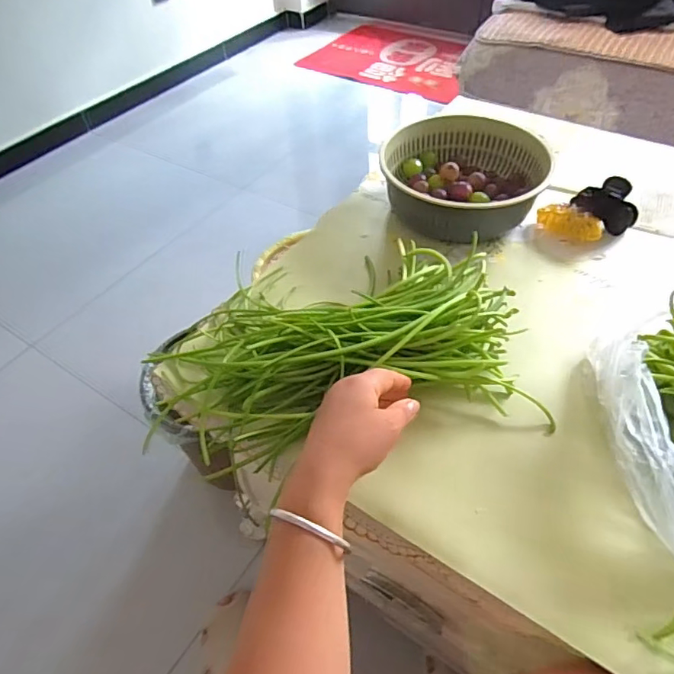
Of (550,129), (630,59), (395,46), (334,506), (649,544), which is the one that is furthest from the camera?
(395,46)

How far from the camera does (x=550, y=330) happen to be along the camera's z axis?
581 millimetres

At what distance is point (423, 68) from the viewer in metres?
2.354

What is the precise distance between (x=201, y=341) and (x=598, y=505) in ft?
1.382

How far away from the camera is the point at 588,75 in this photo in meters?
1.212

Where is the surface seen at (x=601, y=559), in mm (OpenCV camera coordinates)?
(212, 178, 405)

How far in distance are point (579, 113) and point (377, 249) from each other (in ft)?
2.835

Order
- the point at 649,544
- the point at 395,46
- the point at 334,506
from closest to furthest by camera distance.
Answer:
the point at 334,506 < the point at 649,544 < the point at 395,46

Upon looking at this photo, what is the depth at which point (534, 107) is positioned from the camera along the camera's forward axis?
1271 millimetres

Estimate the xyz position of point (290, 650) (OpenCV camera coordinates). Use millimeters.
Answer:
(-28, 190, 305)

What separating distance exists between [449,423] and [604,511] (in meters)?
0.149

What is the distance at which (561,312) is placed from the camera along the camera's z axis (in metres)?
0.601

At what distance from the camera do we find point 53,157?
6.452 ft

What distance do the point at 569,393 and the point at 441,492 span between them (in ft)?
0.588

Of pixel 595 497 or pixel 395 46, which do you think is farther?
pixel 395 46

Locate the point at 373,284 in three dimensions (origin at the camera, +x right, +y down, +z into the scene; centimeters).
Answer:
(4.6, -6.7, 63.7)

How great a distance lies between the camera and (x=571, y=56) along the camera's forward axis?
1.221m

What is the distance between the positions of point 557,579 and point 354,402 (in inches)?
8.40

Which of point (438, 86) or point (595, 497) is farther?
point (438, 86)

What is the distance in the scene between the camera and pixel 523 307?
593mm

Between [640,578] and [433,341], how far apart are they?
253mm

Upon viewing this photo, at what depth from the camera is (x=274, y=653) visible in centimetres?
30.3
